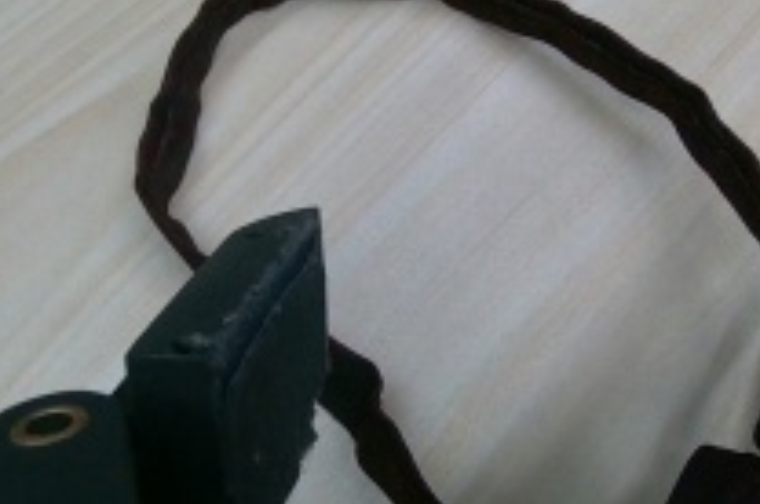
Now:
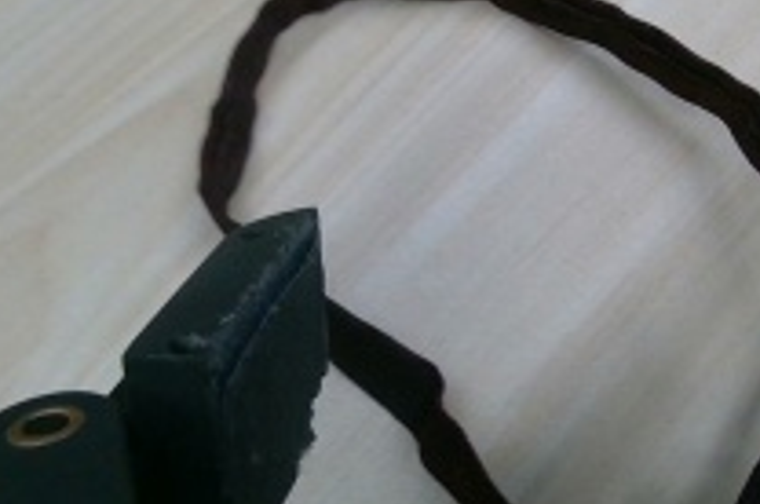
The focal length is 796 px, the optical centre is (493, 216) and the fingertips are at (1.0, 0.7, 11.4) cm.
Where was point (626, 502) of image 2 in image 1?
[566, 501]
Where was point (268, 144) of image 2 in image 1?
[211, 141]
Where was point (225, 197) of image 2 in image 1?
[167, 195]
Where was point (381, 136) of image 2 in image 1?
[326, 134]
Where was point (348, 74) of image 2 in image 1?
[295, 71]
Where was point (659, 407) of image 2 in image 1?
[602, 405]
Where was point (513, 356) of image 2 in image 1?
[455, 353]
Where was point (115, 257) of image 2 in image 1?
[51, 256]
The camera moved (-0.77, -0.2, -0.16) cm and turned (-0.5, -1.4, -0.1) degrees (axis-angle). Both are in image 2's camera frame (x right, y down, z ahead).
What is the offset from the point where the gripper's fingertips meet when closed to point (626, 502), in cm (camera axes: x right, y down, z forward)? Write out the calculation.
Match in image 1: (566, 501)
Lens distortion: small
Without the rotation = (566, 501) rotated by (0.5, 1.4, 0.1) degrees = (585, 494)
Parallax in x = 585 - 626 = -41 px
Pixels from centre = 585 - 493 = 92 px
Depth = (focal length · move right - pixels from centre · move ahead) / parallax = (796 · (-0.77) - 92 · (-0.16)) / (-41) = (-612.92 - (-14.72)) / (-41) = -598.2 / (-41) = 14.6 cm
Right of the camera = (x - centre x) · depth / focal length = (626 - 493) · 14.6 / 796 = 2.4 cm
Down from the camera = (y - centre y) · depth / focal length = (502 - 216) · 14.6 / 796 = 5.2 cm
Offset = (right, down, depth) - fingertips = (2.4, 5.2, 14.6) - (1.0, 0.7, 11.4) = (1.4, 4.5, 3.2) cm
Is that point where the fingertips would close? no
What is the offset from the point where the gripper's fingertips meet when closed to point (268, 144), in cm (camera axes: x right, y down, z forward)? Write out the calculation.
Match in image 1: (211, 141)
Lens distortion: small
Without the rotation = (211, 141) rotated by (0.5, 1.4, 0.1) degrees = (233, 134)
Parallax in x = 233 - 268 = -35 px
Pixels from centre = 233 - 493 = -260 px
Depth = (focal length · move right - pixels from centre · move ahead) / parallax = (796 · (-0.77) - (-260) · (-0.16)) / (-35) = (-612.92 - 41.6) / (-35) = -654.52 / (-35) = 18.7 cm
Right of the camera = (x - centre x) · depth / focal length = (268 - 493) · 18.7 / 796 = -5.3 cm
Down from the camera = (y - centre y) · depth / focal length = (144 - 216) · 18.7 / 796 = -1.7 cm
Offset = (right, down, depth) - fingertips = (-5.3, -1.7, 18.7) - (1.0, 0.7, 11.4) = (-6.3, -2.4, 7.3) cm
Is that point where the fingertips would close? no
